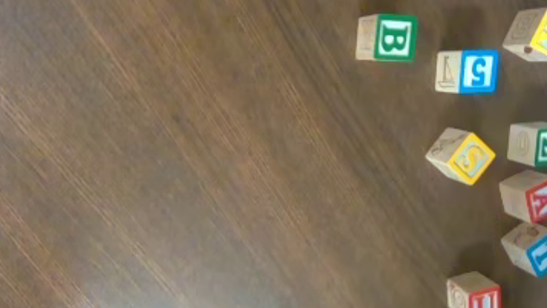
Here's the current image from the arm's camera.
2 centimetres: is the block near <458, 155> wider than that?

yes

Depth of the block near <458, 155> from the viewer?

37.1 centimetres

